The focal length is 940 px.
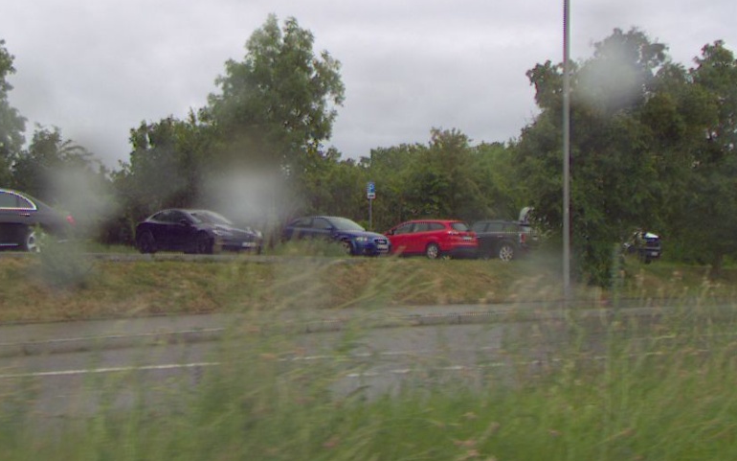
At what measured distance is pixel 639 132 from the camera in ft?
86.3

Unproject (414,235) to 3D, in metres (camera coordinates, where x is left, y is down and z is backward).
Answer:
(-1.60, 0.18, -35.86)

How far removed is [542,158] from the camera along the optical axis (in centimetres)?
2530

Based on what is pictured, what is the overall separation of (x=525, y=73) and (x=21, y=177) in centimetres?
1648

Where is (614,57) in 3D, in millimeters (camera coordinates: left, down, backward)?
(-6412, -4440, -26727)

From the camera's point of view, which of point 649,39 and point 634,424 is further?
point 649,39

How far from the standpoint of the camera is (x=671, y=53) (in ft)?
102

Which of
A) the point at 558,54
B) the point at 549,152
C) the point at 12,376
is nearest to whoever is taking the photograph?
the point at 12,376

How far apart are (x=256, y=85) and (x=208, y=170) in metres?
5.45

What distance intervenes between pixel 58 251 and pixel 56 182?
15496 millimetres

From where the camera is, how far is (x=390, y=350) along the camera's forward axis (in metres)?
4.11

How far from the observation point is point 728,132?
1171 inches

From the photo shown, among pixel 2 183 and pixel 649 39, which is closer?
pixel 649 39

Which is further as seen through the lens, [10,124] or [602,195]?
[10,124]

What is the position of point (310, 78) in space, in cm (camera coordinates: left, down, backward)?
(192, -462, -2994)

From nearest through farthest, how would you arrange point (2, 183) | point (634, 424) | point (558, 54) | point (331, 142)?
1. point (634, 424)
2. point (558, 54)
3. point (2, 183)
4. point (331, 142)

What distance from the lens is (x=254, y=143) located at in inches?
1190

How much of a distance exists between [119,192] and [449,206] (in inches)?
631

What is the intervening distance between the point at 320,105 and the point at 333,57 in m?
1.84

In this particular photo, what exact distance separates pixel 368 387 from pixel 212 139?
26.9m

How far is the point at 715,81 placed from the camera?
29.4 metres

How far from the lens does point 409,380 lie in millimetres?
4626

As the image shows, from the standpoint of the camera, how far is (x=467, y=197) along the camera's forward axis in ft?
143
